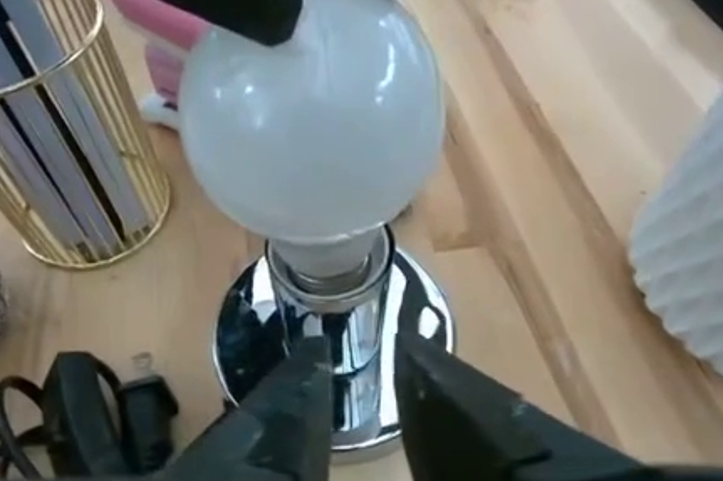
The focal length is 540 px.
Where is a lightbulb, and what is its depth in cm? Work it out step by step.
Position in the image: (309, 111)
Edges: (228, 214), (398, 6)
Apparent size = sqrt((398 - 228)^2 + (214 - 6)^2) = 269 px
Real size: about 5.4 cm
Distance = focal length * real size / apparent size = 540 * 5.4 / 269 = 10.8 cm
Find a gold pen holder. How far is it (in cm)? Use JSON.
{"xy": [86, 242], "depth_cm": 24.7}
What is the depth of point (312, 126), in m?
0.101
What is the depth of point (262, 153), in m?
0.105
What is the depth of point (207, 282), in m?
0.249
